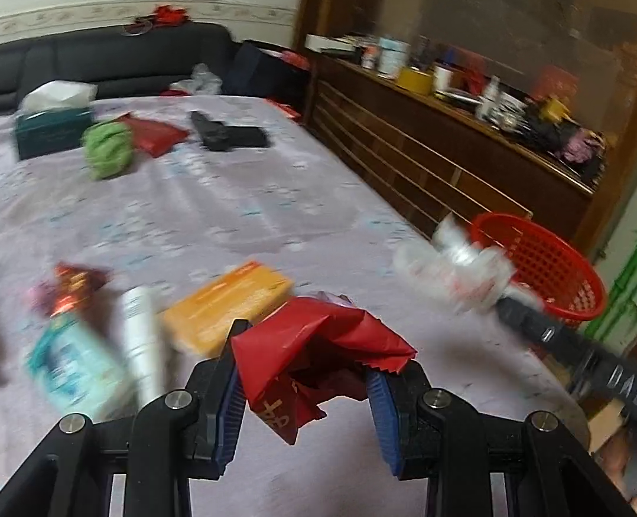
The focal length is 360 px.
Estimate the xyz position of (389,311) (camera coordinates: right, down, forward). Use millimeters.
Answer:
(65, 49, 328)

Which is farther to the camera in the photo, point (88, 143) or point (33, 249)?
point (88, 143)

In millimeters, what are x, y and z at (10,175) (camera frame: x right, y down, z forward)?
(-436, -110, 368)

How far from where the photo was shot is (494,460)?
65 millimetres

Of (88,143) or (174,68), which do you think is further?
(174,68)

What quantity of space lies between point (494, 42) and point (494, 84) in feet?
0.726

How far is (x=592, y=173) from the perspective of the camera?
0.534m

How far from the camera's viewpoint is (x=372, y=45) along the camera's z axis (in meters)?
1.025

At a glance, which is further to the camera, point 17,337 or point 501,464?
point 17,337

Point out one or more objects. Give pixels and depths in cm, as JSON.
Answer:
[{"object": "green wad", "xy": [107, 147], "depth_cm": 39.6}, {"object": "white tube", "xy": [142, 339], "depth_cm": 21.8}, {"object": "orange box", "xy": [230, 307], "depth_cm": 26.4}, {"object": "purple-clothed table", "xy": [204, 209], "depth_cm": 39.8}, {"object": "green tissue box", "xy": [54, 126], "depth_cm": 41.4}, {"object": "wooden sideboard", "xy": [458, 150], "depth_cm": 77.2}]

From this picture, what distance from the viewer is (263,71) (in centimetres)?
125.6

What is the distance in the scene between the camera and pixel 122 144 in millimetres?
411

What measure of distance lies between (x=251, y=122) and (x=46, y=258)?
46.5 cm

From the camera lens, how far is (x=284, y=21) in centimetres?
160.0

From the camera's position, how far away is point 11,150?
41.5 centimetres

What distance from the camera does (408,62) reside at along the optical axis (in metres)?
0.981

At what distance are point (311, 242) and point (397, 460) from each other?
1.074ft

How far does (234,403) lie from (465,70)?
1.087m
